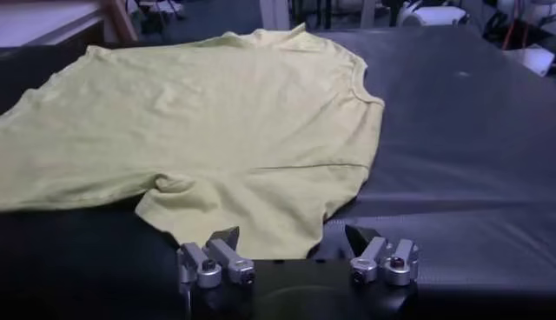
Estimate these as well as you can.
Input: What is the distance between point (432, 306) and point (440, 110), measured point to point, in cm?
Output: 27.2 centimeters
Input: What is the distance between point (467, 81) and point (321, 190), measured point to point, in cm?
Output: 32.7 centimeters
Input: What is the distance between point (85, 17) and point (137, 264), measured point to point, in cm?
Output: 121.9 centimeters
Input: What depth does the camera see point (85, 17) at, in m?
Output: 1.075 meters
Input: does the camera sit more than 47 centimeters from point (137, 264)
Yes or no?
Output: No
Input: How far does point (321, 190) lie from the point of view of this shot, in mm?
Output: 284 millimeters
